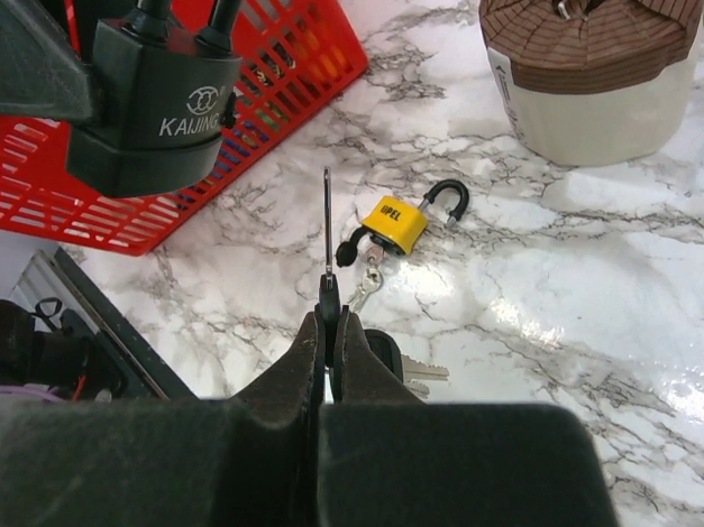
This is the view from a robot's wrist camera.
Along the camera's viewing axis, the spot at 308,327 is 5 in out.
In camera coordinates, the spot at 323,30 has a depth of 16 in.
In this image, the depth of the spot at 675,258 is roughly 11 in.
